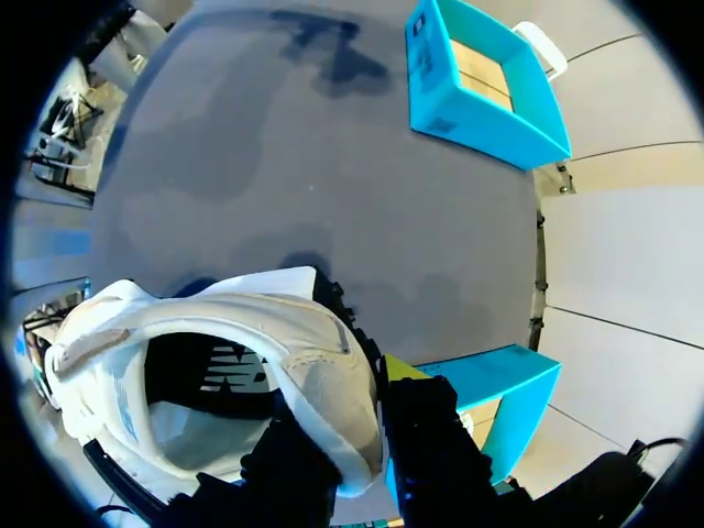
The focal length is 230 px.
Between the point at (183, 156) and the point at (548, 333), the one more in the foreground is the point at (183, 156).
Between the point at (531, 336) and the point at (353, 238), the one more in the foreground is the point at (353, 238).
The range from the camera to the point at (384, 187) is 33.5 centimetres.
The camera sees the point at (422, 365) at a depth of 37.6 centimetres.
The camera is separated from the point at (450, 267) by 37.5 centimetres.
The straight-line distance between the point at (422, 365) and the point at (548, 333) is 168.4 centimetres.
